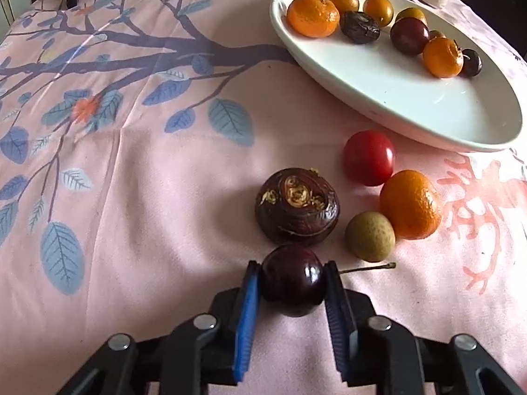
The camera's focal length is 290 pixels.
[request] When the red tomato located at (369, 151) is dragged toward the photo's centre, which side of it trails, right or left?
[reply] Right
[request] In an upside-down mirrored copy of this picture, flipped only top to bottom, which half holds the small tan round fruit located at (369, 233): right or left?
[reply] Right
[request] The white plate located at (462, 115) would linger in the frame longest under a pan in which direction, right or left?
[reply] Right
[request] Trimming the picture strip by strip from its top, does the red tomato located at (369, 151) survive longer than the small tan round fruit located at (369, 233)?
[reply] No
